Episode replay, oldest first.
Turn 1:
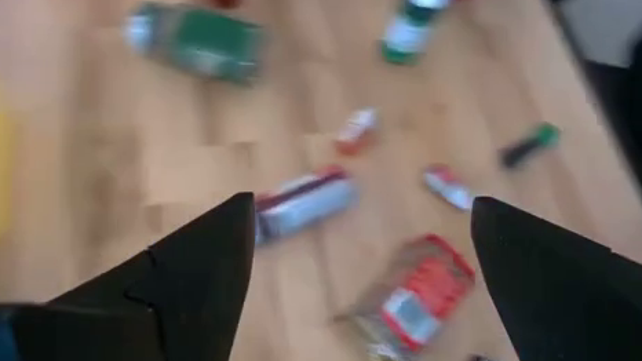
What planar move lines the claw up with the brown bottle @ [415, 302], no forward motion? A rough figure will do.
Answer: 5 centimeters to the right and 14 centimeters down.
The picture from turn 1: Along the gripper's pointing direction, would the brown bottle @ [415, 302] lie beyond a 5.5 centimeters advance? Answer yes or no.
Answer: yes
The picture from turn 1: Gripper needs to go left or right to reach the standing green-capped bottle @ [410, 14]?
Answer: Right, as far as I can tell.
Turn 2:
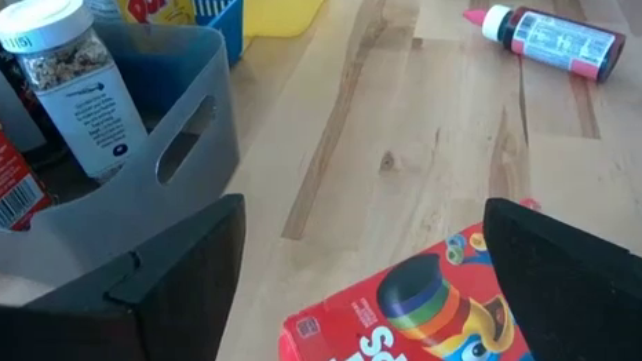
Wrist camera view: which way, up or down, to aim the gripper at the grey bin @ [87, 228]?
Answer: Down, in its own frame.
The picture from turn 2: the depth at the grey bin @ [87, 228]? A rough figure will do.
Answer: 18 centimeters or so.
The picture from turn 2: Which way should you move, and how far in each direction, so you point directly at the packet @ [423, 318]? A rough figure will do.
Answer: Needs 3 centimeters to the right and 6 centimeters down to point at the packet @ [423, 318].
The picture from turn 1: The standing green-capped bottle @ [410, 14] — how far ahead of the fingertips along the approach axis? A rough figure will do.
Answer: I'd say 30 centimeters.
